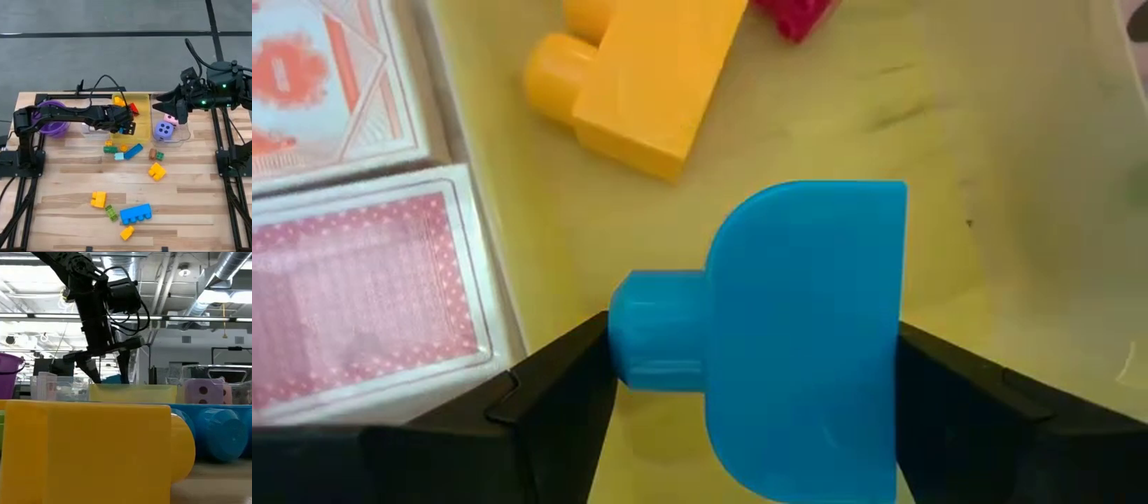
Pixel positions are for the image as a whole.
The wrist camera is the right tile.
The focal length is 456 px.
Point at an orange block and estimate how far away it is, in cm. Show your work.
Location: (637, 70)
Opposite edges: (559, 34), (712, 93)
Size in the image = sqrt((712 - 559)^2 + (93 - 34)^2) = 164 px
Physical size: about 5.3 cm
Distance = focal length * physical size / size in the image = 456 * 5.3 / 164 = 14.7 cm
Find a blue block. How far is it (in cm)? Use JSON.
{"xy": [804, 336], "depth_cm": 8.6}
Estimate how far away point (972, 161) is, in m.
0.19
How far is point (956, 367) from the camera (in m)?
0.07
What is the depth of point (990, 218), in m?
0.19
